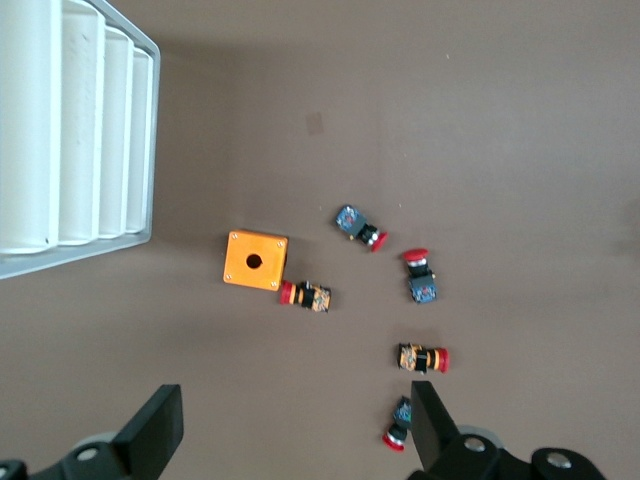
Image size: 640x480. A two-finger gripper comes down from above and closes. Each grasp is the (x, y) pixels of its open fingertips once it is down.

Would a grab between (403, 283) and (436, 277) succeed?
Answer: Yes

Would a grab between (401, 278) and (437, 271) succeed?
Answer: Yes

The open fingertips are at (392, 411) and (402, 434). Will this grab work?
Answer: No

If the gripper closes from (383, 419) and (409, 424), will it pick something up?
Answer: Yes

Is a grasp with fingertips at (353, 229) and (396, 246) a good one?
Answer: No

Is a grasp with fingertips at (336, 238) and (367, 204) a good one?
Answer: Yes

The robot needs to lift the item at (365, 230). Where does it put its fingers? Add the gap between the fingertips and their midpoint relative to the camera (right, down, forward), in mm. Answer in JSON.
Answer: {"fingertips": [[349, 243], [371, 214]], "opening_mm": 54, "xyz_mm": [57, -23, 585]}

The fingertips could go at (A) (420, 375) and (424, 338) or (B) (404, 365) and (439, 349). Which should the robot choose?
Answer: A

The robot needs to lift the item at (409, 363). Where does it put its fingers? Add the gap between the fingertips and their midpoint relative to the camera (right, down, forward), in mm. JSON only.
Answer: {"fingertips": [[419, 373], [424, 340]], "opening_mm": 55, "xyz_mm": [156, 178, 610]}

